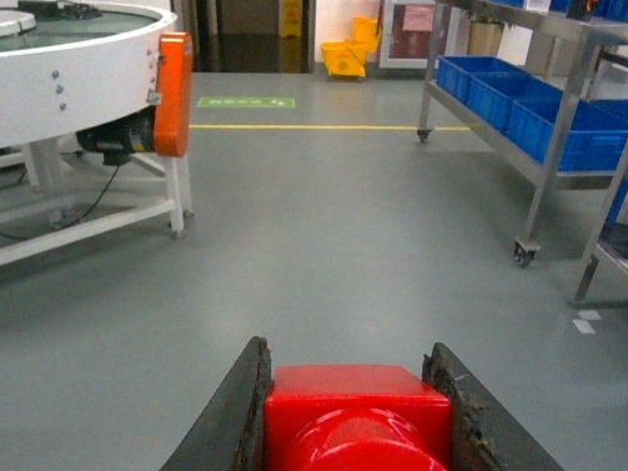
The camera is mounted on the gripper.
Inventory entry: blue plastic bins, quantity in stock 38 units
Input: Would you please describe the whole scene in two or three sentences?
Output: This is an indoor work area with a smooth grey-green floor, seen from just behind a dark gripper. A large white rounded machine with an orange part stands on the left, and metal racks with blue bins stand on the right. Some yellow items can be seen near the far wall.
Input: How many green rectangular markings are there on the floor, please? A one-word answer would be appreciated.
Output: One
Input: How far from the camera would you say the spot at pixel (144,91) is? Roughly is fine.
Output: 1.7 m
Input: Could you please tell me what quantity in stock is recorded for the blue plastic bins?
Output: The recorded quantity in stock is 38 units.
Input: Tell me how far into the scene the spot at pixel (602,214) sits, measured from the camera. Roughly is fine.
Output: 1.7 m
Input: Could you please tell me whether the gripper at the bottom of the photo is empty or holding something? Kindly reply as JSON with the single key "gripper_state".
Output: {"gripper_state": "holding something"}
